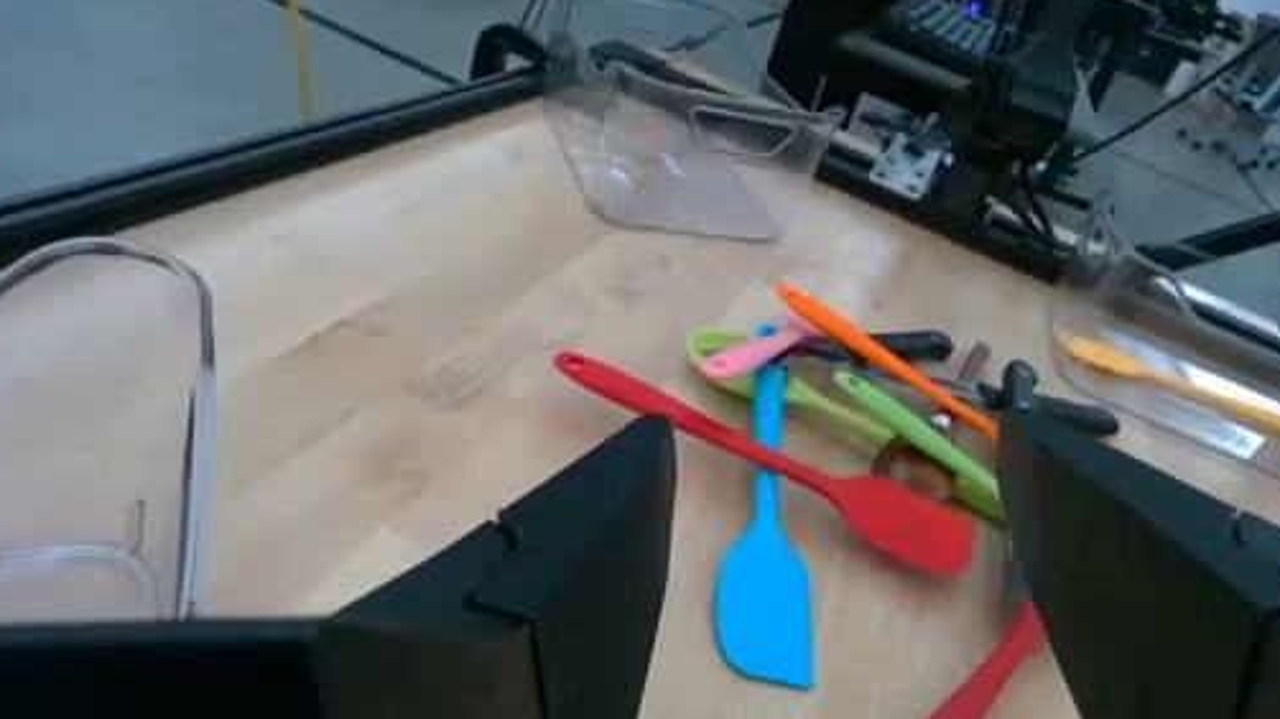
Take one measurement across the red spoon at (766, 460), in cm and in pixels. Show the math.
Physical size ≈ 20.6 cm
Edge pixels: (557, 360), (969, 557)
Size in the image = √((969 − 557)² + (557 − 360)²) = 457 px
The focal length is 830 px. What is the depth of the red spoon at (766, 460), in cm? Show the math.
Depth = focal length × physical size ÷ size in the image = 830 × 20.6 ÷ 457 = 37.4 cm
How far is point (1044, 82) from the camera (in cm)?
68.3
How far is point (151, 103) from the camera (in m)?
2.181
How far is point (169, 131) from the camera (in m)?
2.088
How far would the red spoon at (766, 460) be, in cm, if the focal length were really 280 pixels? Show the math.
Depth = focal length × physical size ÷ size in the image = 280 × 20.6 ÷ 457 = 12.6 cm
